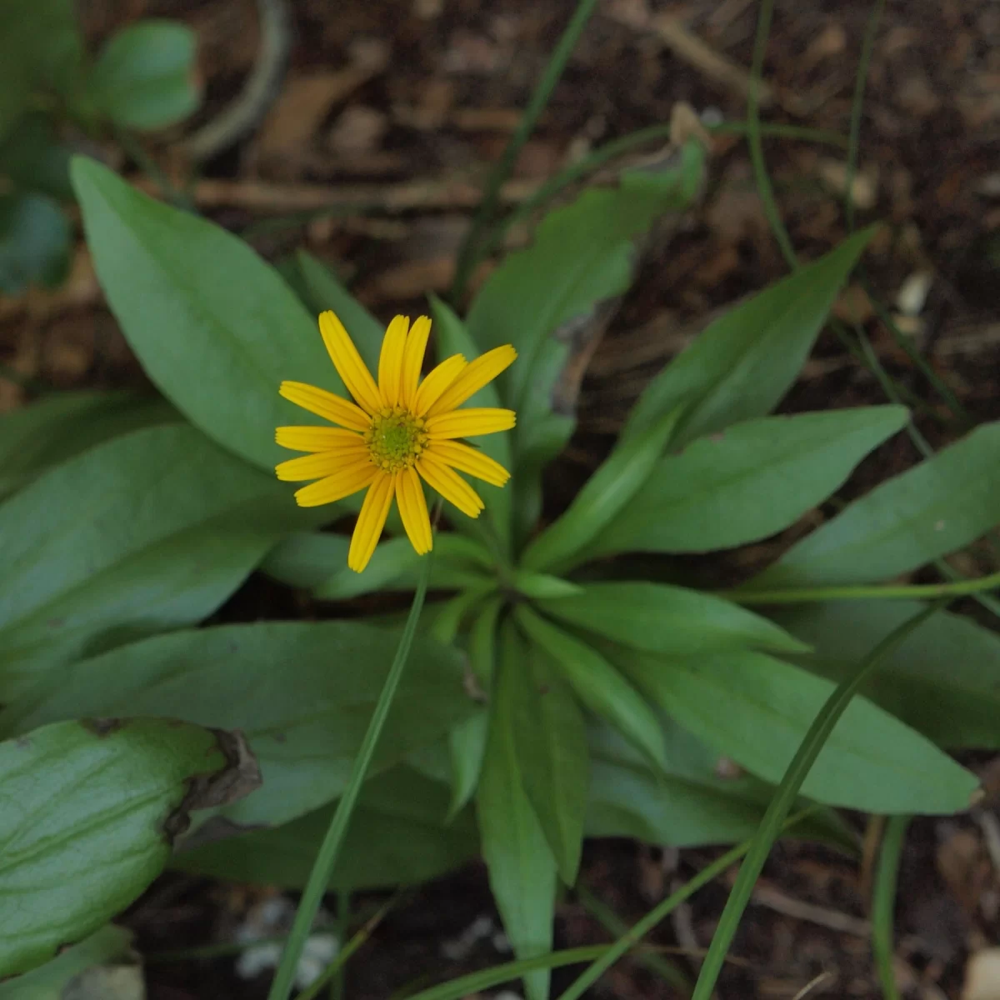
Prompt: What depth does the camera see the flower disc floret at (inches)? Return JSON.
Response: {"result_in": 7.7}

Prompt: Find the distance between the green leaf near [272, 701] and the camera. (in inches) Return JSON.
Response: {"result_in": 8.8}

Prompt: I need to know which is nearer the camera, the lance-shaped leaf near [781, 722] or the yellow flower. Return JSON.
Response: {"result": "yellow flower"}

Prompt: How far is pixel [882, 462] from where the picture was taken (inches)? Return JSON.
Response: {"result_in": 11.0}

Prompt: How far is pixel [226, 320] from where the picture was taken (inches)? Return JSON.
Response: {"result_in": 9.4}

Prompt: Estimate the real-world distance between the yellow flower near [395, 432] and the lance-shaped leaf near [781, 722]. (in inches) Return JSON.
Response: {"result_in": 3.3}

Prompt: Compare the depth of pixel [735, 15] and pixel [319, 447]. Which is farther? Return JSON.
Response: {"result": "pixel [735, 15]"}

